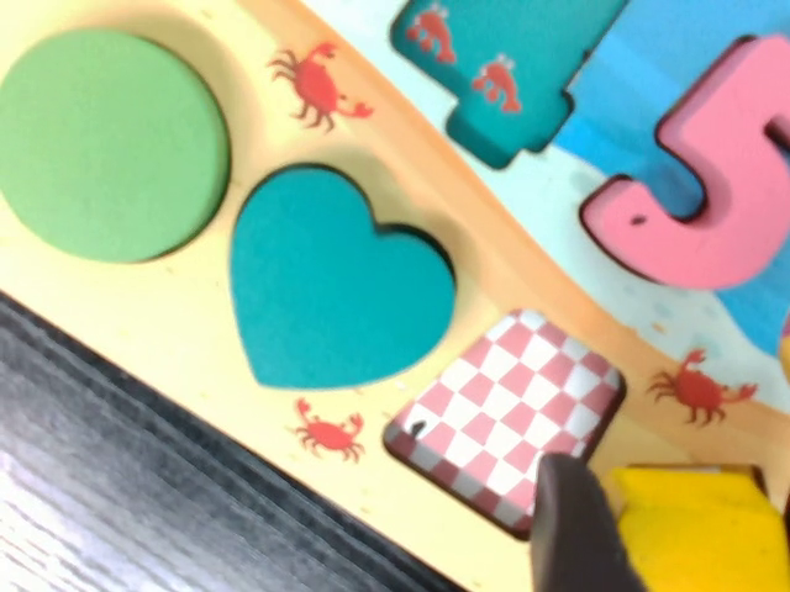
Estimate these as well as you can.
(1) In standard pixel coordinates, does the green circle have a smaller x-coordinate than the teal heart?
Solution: Yes.
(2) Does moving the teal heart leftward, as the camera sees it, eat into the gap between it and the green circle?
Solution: Yes.
